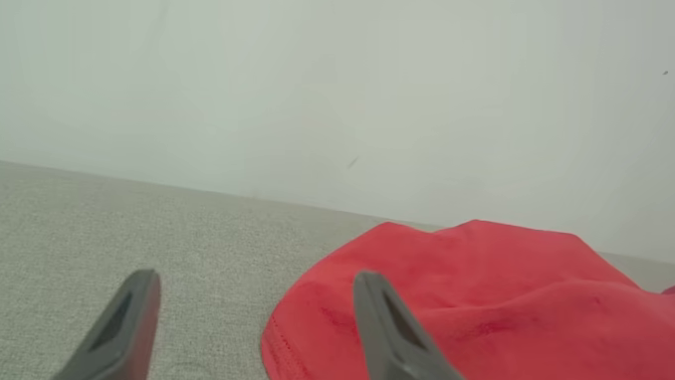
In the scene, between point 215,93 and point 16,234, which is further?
point 215,93

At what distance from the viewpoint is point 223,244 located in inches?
13.67

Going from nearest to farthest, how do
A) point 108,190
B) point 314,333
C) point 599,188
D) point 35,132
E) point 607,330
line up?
point 314,333 < point 607,330 < point 108,190 < point 35,132 < point 599,188

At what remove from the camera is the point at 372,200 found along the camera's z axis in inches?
28.27

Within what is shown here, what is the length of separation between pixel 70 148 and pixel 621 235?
33.04 inches

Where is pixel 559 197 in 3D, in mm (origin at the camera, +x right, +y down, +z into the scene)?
(324, 16, 796)

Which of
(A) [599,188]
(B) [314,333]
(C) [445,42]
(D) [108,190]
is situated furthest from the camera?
(A) [599,188]

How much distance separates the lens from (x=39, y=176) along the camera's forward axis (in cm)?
38.0

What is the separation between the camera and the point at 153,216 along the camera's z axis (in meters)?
0.364

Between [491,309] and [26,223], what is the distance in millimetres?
299

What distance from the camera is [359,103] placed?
664 mm

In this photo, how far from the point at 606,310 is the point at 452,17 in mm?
464

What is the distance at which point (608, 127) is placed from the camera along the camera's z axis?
77.4cm

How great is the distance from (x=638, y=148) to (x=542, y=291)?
0.620m

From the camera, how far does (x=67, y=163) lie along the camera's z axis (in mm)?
581

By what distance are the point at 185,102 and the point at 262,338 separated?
42.3 cm

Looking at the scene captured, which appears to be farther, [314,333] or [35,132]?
[35,132]

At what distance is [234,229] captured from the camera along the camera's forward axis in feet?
1.232

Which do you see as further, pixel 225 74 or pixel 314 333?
pixel 225 74

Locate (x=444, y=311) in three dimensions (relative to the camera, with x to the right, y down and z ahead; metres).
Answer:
(0.057, 0.065, 0.265)

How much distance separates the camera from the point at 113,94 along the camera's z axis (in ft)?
1.883

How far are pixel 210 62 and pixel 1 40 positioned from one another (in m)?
0.243

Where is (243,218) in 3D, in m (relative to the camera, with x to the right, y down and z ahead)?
(-0.078, 0.023, 0.403)
